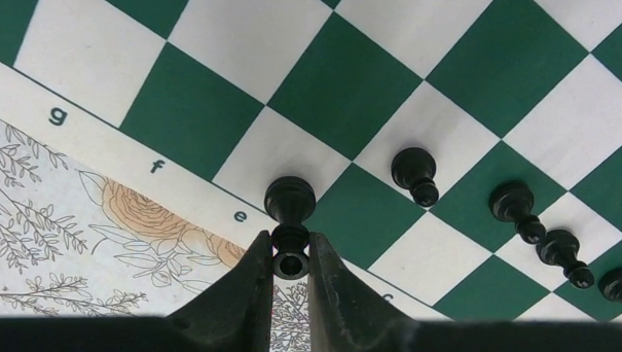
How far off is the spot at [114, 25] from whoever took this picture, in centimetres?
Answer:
13.5
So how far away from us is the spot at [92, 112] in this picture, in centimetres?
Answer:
14.9
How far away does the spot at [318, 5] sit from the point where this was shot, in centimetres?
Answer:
13.5
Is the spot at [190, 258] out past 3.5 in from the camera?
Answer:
yes
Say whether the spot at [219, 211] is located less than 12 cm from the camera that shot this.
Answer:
no
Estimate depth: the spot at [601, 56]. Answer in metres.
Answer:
0.144
